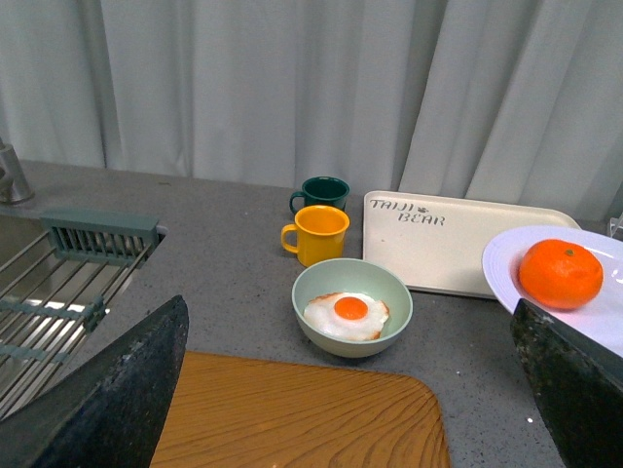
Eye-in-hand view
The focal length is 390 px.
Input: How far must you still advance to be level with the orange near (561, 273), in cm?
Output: Around 25 centimetres
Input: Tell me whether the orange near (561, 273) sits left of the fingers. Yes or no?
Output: No
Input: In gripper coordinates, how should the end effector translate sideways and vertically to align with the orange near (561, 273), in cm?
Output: Right by 25 centimetres / down by 16 centimetres
